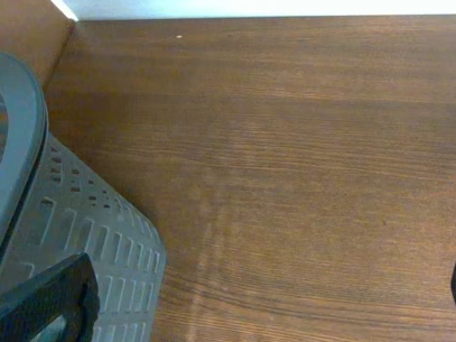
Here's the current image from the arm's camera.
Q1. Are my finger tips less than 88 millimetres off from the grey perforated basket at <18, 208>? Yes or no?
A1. No.

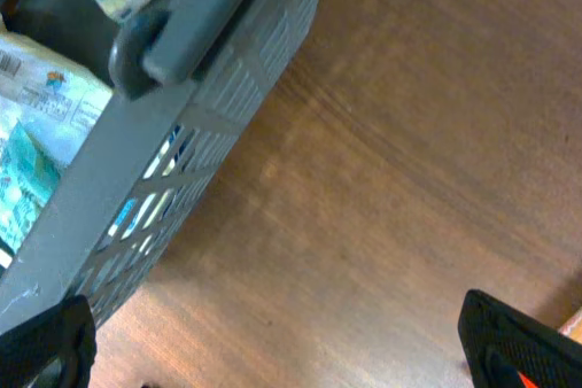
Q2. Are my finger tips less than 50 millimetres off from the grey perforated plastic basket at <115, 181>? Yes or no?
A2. No.

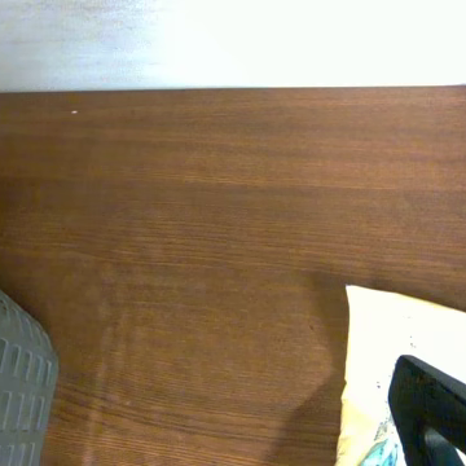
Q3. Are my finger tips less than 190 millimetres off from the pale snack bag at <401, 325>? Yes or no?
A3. No.

